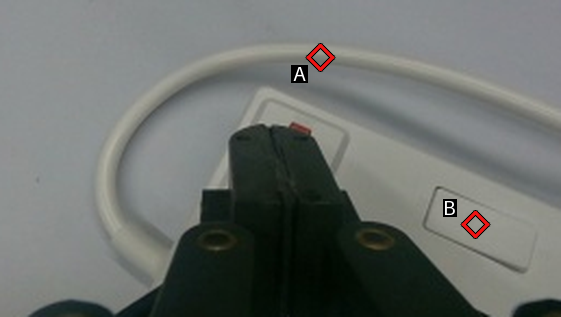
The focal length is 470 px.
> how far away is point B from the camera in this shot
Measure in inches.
around 5.5 inches
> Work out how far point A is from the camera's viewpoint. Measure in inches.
around 6.4 inches
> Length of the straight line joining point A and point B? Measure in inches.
around 2.8 inches
